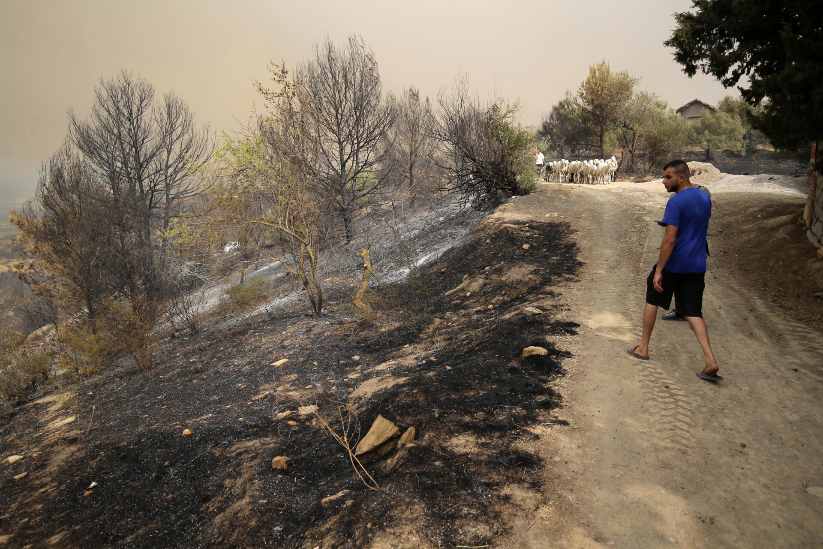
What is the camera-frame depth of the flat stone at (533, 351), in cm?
395.9
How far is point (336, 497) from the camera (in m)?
2.562
